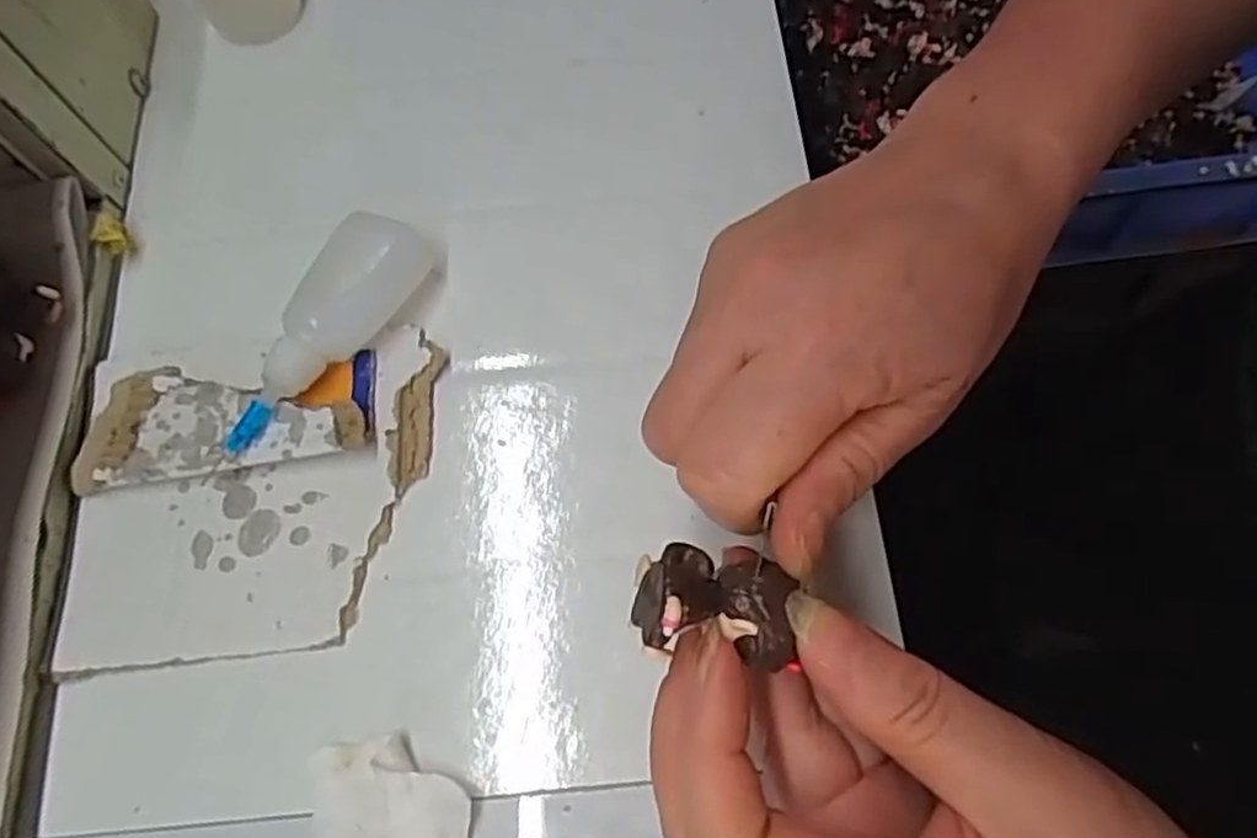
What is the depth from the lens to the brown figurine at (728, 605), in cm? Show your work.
Edge pixels: (631, 608), (796, 640)
Physical size across the view ≈ 3.7 cm
Size in pixels = √((796 − 631)² + (640 − 608)²) = 168 px
Focal length ≈ 850 px
Distance = focal length × physical size ÷ size in pixels = 850 × 3.7 ÷ 168 = 18.7 cm
